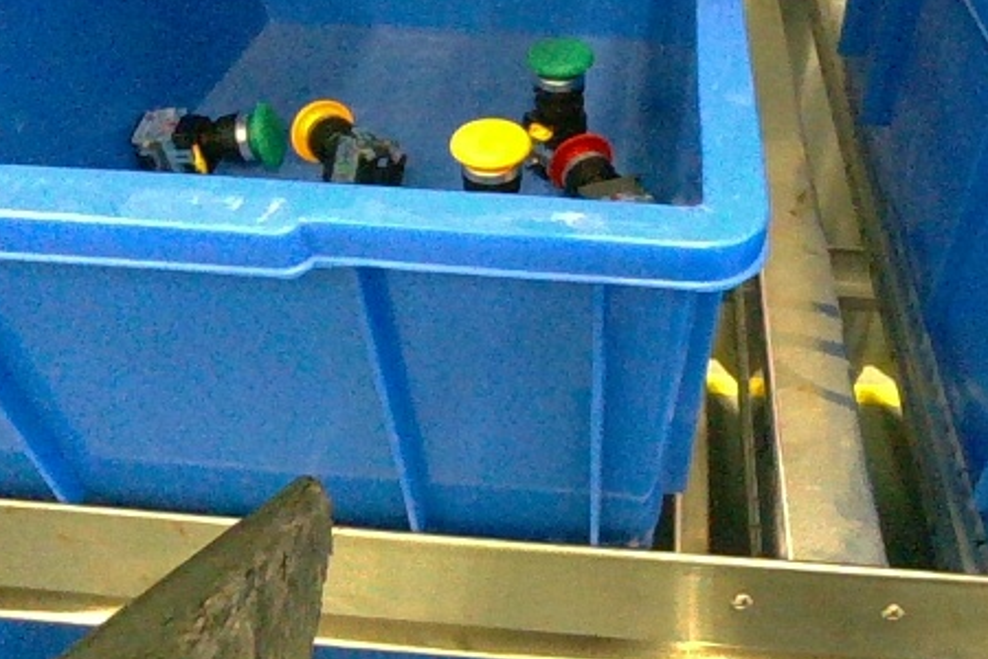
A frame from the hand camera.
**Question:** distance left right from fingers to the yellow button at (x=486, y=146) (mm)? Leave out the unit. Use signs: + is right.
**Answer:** -67

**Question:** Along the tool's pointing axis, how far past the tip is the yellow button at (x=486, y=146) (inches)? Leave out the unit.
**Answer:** 14.6

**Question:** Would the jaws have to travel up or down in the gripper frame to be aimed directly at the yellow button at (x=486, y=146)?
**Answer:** down

